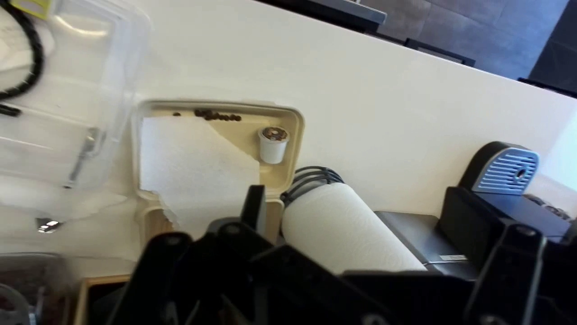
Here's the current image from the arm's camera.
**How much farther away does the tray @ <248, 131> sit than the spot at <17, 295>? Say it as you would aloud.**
One hundred forty-one millimetres.

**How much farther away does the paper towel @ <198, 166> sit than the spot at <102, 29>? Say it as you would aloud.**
One hundred twenty-one millimetres.

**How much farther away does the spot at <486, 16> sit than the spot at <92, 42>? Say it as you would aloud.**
One thousand two hundred ninety-seven millimetres.

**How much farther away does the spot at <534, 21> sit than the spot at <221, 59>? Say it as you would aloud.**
One thousand three hundred forty-two millimetres.

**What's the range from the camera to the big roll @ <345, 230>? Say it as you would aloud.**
Four hundred eighty-four millimetres.

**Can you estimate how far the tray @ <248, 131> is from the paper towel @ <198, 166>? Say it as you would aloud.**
Ninety-six millimetres.

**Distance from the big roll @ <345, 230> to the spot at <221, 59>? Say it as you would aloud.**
Three hundred three millimetres.

